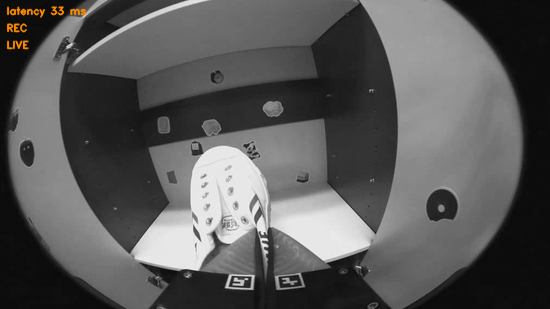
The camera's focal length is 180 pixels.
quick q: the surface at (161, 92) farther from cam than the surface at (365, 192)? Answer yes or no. yes
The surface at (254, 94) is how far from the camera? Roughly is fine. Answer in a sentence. The depth of the surface at (254, 94) is 0.40 m.
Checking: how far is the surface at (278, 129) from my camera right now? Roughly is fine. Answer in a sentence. The image puts the surface at (278, 129) at a depth of 0.44 m.
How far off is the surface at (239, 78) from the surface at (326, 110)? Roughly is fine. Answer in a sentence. distance from the surface at (326, 110) to the surface at (239, 78) is roughly 0.24 m
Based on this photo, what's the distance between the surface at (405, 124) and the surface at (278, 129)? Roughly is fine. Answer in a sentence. Measured in 3D, the distance from the surface at (405, 124) to the surface at (278, 129) is 0.32 m.
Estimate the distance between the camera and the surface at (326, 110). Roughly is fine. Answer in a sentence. The camera is separated from the surface at (326, 110) by 0.40 m.
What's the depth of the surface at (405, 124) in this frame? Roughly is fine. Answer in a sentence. The surface at (405, 124) has a depth from the camera of 0.15 m.
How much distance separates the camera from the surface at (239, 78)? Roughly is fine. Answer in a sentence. Along the camera's viewing axis, the surface at (239, 78) is 0.38 m out.
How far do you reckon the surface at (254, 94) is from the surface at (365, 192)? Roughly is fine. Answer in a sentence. Going straight from the surface at (254, 94) to the surface at (365, 192) covers 0.35 m.
